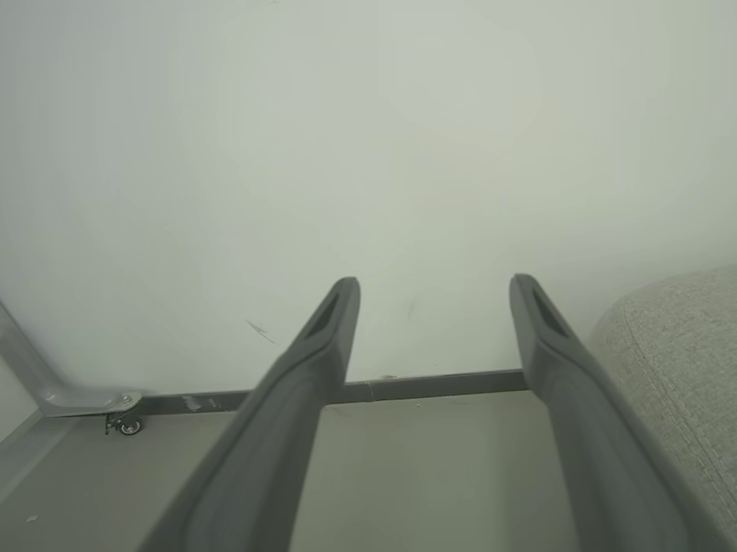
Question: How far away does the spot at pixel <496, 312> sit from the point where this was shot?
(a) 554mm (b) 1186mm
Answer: a

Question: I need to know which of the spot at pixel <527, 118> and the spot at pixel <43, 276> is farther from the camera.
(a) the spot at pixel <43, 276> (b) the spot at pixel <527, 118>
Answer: a

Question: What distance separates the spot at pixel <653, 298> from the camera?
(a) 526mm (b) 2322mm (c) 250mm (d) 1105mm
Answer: c

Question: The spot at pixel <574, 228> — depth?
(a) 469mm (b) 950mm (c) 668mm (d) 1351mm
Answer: a

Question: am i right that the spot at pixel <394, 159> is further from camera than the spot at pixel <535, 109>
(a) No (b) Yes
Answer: b

